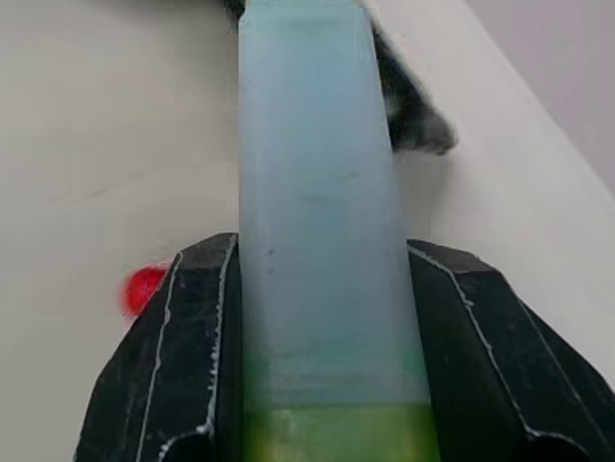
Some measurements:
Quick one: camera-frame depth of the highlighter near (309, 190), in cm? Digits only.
9.2
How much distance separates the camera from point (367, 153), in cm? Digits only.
9.6
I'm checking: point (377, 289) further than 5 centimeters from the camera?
Yes.
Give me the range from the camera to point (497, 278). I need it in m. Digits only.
0.078
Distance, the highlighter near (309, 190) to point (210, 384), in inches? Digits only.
1.5
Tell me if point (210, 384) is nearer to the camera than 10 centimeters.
Yes.
